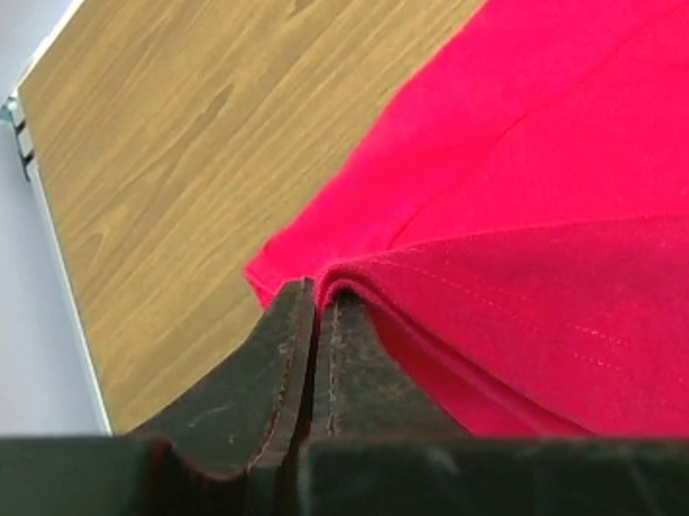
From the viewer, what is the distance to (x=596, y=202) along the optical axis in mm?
265

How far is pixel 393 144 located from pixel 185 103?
16.2 cm

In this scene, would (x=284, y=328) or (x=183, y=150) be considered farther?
(x=183, y=150)

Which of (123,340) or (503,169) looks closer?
(503,169)

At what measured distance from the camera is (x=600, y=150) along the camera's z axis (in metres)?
0.264

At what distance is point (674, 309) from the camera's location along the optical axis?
0.755 ft

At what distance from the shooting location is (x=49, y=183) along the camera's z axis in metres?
0.507

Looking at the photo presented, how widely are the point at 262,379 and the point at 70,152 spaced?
1.446 feet

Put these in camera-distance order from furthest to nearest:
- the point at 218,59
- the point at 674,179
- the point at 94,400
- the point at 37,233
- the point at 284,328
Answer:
the point at 37,233
the point at 94,400
the point at 218,59
the point at 674,179
the point at 284,328

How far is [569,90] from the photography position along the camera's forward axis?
0.273 m

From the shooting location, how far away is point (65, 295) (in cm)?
50.0

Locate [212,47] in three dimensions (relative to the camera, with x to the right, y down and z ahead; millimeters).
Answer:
(-73, -116, 413)

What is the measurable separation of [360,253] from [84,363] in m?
0.238

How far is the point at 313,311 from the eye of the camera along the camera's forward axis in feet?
0.413

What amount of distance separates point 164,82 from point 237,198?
0.098 m

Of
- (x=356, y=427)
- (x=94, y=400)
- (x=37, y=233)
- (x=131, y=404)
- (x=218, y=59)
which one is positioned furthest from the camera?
(x=37, y=233)

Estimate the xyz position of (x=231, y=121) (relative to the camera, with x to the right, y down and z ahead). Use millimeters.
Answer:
(-59, -72, 399)

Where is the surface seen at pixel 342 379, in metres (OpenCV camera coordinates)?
(0.000, 0.015, 0.095)

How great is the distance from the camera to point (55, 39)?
0.517 m

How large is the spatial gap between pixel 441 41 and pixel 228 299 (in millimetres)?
169

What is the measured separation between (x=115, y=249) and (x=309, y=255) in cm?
17.3

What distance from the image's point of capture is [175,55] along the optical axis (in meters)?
0.432

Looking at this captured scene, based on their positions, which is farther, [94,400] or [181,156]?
[94,400]
